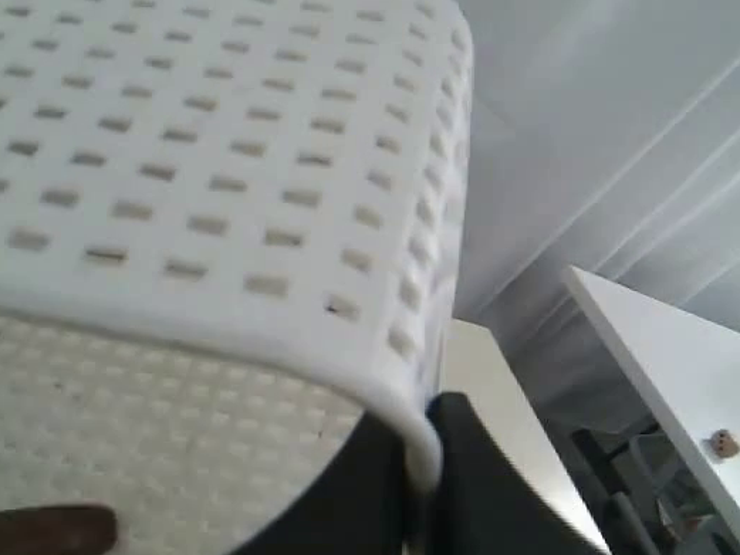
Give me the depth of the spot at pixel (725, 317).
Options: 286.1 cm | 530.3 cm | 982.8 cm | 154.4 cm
154.4 cm
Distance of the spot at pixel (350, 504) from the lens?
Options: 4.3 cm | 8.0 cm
8.0 cm
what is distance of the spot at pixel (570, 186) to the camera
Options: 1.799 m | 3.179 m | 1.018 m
1.018 m
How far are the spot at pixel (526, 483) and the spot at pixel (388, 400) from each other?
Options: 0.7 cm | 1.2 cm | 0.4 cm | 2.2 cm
2.2 cm
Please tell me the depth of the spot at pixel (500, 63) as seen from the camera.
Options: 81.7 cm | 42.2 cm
81.7 cm
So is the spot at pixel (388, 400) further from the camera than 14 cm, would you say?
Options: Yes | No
No
